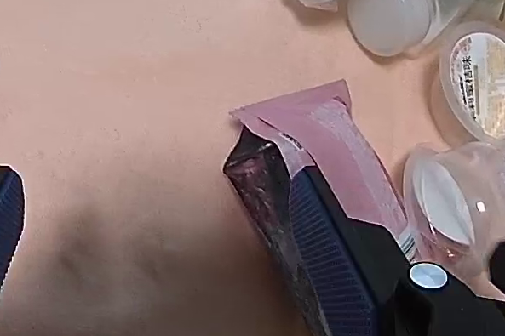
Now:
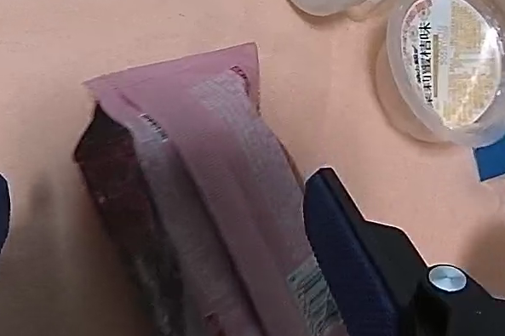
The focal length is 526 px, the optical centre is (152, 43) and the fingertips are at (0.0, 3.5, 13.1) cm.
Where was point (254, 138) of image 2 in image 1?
[359, 148]
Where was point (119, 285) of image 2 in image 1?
[263, 268]
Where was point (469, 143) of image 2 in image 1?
out of view
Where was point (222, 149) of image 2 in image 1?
[340, 156]
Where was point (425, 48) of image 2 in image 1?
[468, 76]
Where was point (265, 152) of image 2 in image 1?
[367, 159]
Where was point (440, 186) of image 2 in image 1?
[487, 186]
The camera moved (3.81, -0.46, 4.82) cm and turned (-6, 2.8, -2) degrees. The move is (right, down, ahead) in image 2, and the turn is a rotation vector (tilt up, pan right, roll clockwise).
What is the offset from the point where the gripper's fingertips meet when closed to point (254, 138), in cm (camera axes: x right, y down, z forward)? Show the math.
Match in image 1: (359, 148)
Lens distortion: too large to triangulate
Estimated depth ≈ 14.0 cm
Right of the camera = (x − centre x) × depth / focal length = (254 − 152) × 14.0 / 526 = 2.7 cm
Down from the camera = (y − centre y) × depth / focal length = (138 − 43) × 14.0 / 526 = 2.5 cm
From the fingertips = (right, down, depth) − fingertips = (2.7, 2.5, 14.0) − (0.0, 3.5, 13.1) = (2.7, -1.0, 0.9) cm
Would closing now pinch that exact spot? maybe
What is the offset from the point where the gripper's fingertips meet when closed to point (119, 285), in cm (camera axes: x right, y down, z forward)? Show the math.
Match in image 1: (263, 268)
Lens distortion: too large to triangulate
Estimated depth ≈ 14.0 cm
Right of the camera ≈ -0.9 cm
Down from the camera ≈ 7.0 cm
From the fingertips = (right, down, depth) − fingertips = (-0.9, 7.0, 14.0) − (0.0, 3.5, 13.1) = (-0.9, 3.5, 0.9) cm
Would closing now pinch that exact spot? no
